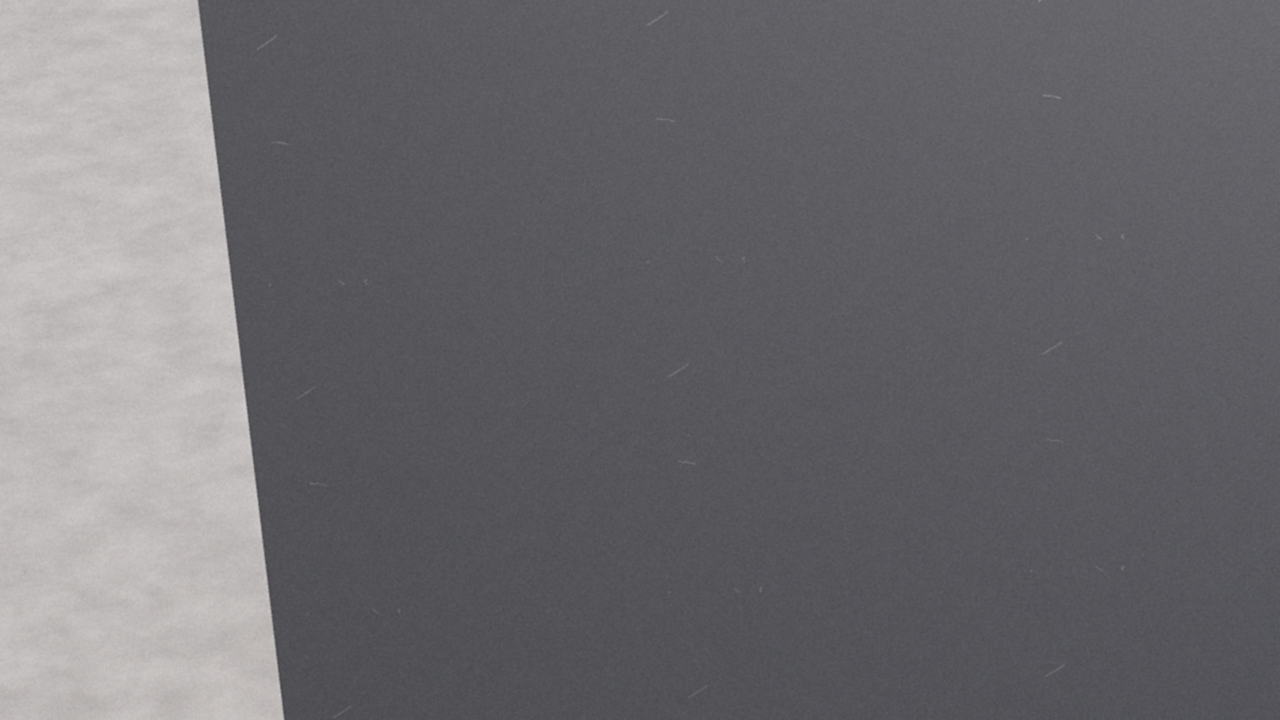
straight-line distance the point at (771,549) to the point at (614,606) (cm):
4
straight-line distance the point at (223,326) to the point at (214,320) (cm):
2
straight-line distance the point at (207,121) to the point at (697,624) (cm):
330
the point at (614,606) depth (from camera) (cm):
77
